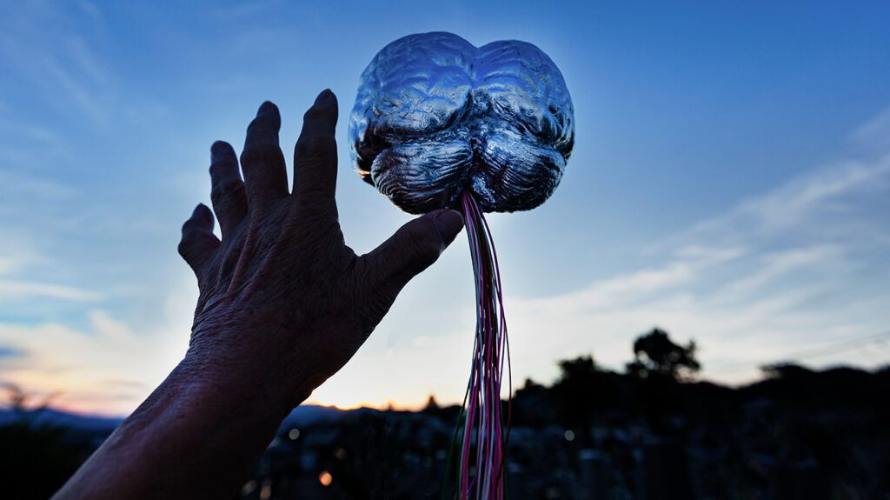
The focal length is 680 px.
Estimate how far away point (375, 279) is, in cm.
38.5
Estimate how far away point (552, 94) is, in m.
0.460
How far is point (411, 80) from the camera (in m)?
0.440
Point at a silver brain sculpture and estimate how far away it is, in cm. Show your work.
Pixel: (461, 123)
Opposite edges: (350, 117), (573, 130)
Apparent size = √((573 - 350)² + (130 - 117)²) = 223 px
Real size ≈ 15.0 cm
Depth = focal length × real size / apparent size = 680 × 15.0 / 223 = 45.7 cm
